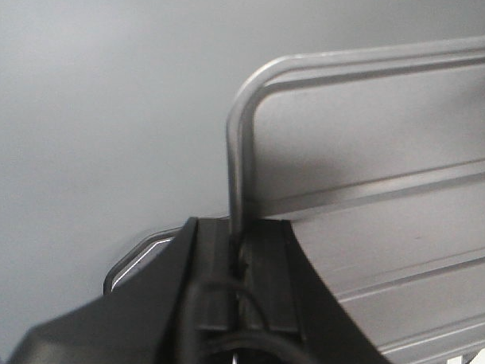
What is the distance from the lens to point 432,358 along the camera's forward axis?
0.661 feet

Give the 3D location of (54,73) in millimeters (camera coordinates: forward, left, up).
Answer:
(879, 430, 248)

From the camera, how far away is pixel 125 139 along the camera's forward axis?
0.931 meters

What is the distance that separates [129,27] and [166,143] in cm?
28.0

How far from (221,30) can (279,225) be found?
90.8 centimetres

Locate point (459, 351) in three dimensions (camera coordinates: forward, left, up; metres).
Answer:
(0.204, -0.108, -0.084)

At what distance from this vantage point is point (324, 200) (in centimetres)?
13.6

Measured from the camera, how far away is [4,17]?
85.0 centimetres

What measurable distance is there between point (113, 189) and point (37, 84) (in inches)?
11.66

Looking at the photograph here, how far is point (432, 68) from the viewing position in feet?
0.438

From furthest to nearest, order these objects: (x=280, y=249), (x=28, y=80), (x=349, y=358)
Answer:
(x=28, y=80), (x=280, y=249), (x=349, y=358)

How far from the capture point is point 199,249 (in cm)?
10.6

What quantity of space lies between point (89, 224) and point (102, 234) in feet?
0.139

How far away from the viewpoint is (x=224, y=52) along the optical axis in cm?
95.6

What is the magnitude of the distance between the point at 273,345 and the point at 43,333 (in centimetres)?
3.8

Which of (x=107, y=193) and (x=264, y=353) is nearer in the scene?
(x=264, y=353)

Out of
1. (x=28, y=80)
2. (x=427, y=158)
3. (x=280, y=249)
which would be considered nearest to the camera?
(x=280, y=249)

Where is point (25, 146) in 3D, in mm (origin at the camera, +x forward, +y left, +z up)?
(922, 518, 84)

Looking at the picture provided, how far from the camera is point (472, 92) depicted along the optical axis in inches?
5.48

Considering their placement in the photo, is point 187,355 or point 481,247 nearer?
point 187,355

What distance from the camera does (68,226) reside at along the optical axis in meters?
0.951

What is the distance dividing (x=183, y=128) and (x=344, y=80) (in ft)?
2.843

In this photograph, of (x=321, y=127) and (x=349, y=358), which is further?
(x=321, y=127)
